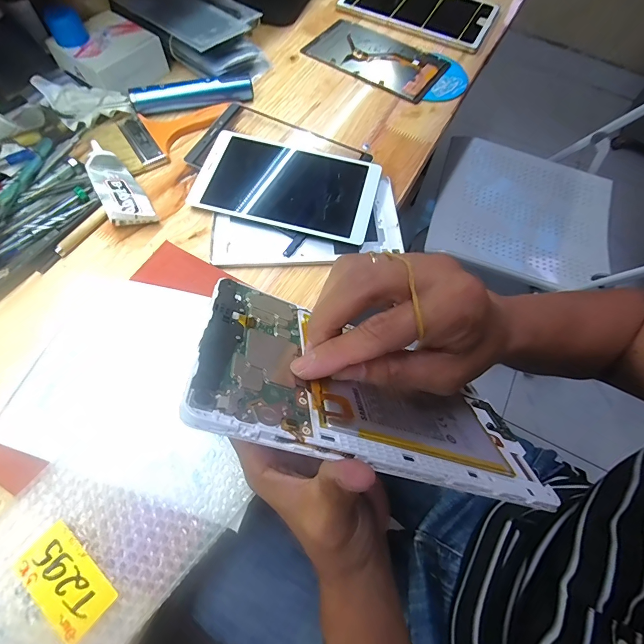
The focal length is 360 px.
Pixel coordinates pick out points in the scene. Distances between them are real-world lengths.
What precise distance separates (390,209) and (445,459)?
0.312 metres

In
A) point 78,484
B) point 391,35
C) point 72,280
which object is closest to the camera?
point 78,484

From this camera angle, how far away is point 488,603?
33.4 centimetres

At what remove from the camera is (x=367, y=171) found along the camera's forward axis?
1.428 feet

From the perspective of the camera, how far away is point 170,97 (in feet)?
1.494

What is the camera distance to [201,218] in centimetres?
40.7

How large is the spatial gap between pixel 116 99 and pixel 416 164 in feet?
1.249

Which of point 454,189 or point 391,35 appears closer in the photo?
point 391,35

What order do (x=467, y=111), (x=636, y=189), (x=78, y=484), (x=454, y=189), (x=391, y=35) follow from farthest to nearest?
(x=467, y=111) → (x=636, y=189) → (x=454, y=189) → (x=391, y=35) → (x=78, y=484)

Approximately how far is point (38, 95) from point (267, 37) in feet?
1.086

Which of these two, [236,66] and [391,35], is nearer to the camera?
[236,66]

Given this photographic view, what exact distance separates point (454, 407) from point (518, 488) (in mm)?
54

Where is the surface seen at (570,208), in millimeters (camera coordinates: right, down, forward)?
(559, -256, 816)

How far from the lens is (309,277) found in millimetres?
385

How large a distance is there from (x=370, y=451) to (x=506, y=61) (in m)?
1.875

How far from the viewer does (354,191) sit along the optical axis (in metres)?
0.421

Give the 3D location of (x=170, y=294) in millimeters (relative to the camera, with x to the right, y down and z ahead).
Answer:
(-149, -27, 355)

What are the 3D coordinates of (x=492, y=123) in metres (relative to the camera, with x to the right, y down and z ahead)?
(0.751, -0.873, 1.594)

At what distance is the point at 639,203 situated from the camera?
49.80 inches

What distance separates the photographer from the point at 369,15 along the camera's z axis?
570 mm

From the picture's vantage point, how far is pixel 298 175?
0.425 meters

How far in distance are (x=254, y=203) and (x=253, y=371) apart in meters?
0.297

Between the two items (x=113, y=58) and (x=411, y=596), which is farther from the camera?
(x=113, y=58)
